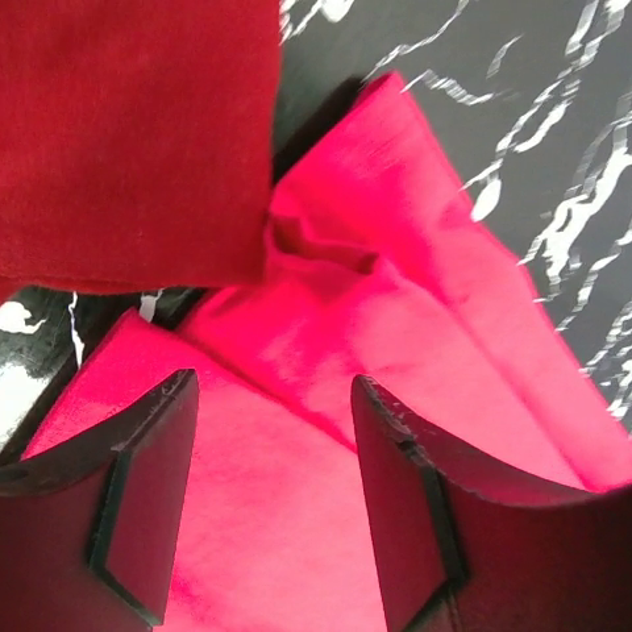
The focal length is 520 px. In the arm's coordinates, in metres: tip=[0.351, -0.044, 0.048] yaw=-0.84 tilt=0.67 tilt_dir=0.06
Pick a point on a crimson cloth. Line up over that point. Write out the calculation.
Crimson cloth: pixel (386, 286)
Spot straight below the gripper: (232, 344)
Gap right in the image ~ 0.055 m
Gap up in the image ~ 0.018 m
Image right, in the arm's axes = (cos(yaw), sin(yaw)) = (cos(-0.84), sin(-0.84)) = (0.667, -0.745)
Image up, in the arm's axes = (-sin(yaw), cos(yaw)) = (0.745, 0.667)
Move = gap right * image right + gap up * image up = 0.055 * (0.667, -0.745) + 0.018 * (0.745, 0.667) = (0.050, -0.029) m
Goal = tip + move = (0.351, -0.044) + (0.050, -0.029) = (0.401, -0.073) m
Length of the move = sqrt(0.050**2 + (-0.029)**2) = 0.058 m
Already lined up (within 0.02 m)? 0.058 >= 0.02, so no
